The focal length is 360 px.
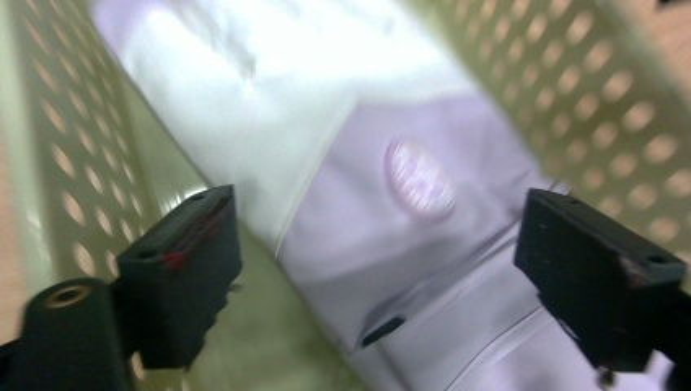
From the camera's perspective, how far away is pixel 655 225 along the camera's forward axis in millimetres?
145

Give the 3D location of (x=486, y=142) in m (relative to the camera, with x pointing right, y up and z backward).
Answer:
(0.049, 0.019, -0.124)

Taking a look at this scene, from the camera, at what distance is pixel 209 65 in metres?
0.105

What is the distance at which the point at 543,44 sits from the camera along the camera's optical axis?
168 mm

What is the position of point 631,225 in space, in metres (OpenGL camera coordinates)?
(0.125, -0.013, -0.154)

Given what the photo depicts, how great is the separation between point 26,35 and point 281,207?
96mm

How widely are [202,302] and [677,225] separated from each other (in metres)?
0.173

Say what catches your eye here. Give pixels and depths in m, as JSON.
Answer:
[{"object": "glove", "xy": [391, 202], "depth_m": 0.101}]

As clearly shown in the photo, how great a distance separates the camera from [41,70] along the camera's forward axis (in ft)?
0.358

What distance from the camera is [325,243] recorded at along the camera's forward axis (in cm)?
9.9

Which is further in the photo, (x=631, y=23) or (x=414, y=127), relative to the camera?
(x=631, y=23)

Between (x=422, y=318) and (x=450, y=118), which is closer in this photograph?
(x=422, y=318)

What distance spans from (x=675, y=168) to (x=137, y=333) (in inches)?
7.12

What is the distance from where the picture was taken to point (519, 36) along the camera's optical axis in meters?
0.180

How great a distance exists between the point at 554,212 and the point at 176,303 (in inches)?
3.12

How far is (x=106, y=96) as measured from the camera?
0.149m

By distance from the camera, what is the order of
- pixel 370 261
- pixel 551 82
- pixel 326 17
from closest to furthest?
pixel 370 261, pixel 326 17, pixel 551 82

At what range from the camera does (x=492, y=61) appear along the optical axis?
0.199m
